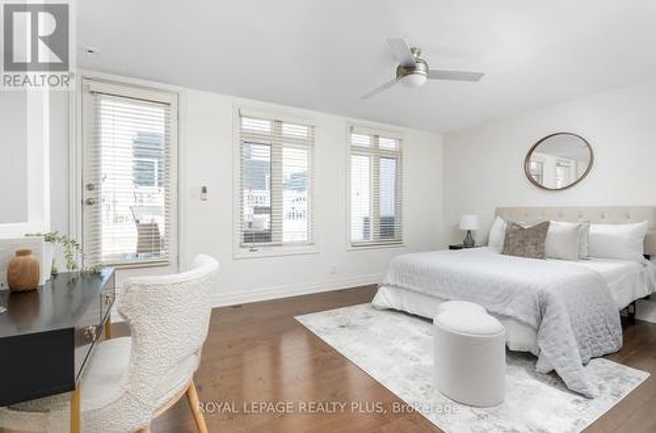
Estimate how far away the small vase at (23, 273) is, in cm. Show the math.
Edges: (24, 248), (24, 292)
Real size ~ 19.0 cm
Apparent size = 292 - 248 = 44 px
Focal length ~ 310 px
Distance from the camera = focal length * real size / apparent size = 310 * 19.0 / 44 = 133.9 cm
